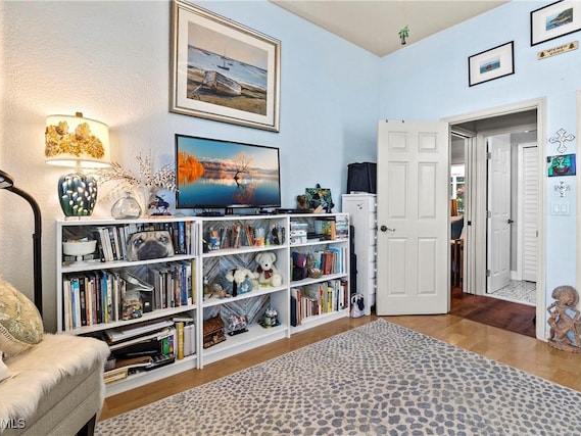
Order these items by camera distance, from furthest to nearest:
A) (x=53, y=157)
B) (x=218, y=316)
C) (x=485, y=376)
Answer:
(x=218, y=316) → (x=485, y=376) → (x=53, y=157)

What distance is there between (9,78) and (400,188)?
328 centimetres

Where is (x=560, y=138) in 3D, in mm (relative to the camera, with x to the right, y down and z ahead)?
(2289, -678, 2698)

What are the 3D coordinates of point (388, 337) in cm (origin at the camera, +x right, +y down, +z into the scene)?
(85, 104, 273)

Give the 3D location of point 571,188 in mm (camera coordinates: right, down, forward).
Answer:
(2333, -246, 2642)

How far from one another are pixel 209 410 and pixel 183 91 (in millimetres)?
2248

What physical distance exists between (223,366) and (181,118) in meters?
1.92

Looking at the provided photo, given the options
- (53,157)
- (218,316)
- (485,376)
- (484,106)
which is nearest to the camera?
(53,157)

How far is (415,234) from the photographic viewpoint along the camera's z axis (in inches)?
132

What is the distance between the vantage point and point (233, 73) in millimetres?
2721

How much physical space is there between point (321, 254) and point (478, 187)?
2401 millimetres

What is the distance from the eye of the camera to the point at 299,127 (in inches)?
127

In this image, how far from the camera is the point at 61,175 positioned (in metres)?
1.96

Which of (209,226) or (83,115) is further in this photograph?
(209,226)

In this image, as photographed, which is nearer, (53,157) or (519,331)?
(53,157)

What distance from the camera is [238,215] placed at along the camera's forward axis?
2527 millimetres

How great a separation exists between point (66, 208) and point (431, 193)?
128 inches

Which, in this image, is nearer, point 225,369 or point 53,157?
point 53,157

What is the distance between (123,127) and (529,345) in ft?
12.0

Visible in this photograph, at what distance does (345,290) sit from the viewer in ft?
10.7

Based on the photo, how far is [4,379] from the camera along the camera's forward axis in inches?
43.2

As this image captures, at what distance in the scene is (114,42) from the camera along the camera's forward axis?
2.13 meters

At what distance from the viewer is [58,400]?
1232mm
